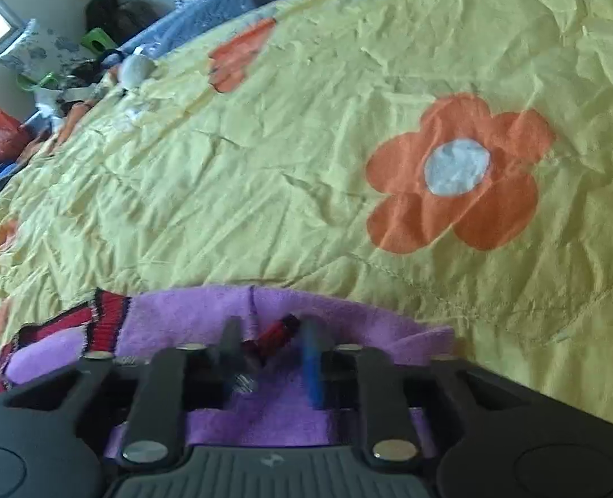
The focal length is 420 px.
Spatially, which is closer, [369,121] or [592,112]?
[592,112]

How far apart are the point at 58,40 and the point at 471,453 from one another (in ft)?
8.89

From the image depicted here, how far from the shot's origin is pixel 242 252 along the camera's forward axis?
8.87 inches

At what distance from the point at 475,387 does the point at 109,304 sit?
0.740 ft

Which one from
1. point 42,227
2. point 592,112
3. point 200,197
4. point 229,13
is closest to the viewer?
point 592,112

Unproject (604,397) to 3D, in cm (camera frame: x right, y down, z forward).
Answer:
(9.1, 4.6, 10.0)

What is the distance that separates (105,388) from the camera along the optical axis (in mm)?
74

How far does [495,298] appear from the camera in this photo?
0.457ft

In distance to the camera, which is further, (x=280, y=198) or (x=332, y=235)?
(x=280, y=198)

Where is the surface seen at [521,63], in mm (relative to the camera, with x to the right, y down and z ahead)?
(120, -99, 195)

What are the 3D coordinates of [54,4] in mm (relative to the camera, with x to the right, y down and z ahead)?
(-1657, -1624, 2107)

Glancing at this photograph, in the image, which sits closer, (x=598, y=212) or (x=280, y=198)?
(x=598, y=212)

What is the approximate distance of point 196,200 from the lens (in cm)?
28.4

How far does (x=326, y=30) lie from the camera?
34.1 centimetres

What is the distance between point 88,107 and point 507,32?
704mm

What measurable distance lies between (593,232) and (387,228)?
89 millimetres

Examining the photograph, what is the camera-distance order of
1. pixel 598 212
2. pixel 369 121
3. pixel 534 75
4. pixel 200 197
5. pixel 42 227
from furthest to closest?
pixel 42 227 > pixel 200 197 > pixel 369 121 > pixel 534 75 > pixel 598 212

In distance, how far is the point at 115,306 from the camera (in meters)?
0.24

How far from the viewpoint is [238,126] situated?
0.32 m

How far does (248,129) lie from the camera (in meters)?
0.30

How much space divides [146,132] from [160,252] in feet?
0.69

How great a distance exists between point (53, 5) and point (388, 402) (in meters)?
3.10

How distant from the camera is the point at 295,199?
22.9 centimetres
